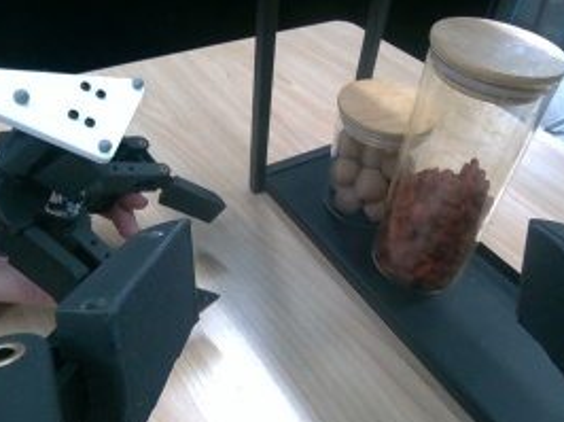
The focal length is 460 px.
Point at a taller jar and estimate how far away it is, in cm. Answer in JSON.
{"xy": [465, 153], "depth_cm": 23.1}
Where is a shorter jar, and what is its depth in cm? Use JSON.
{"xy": [365, 153], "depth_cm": 30.1}
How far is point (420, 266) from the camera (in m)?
0.28
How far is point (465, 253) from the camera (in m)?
0.28
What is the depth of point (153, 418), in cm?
23.4
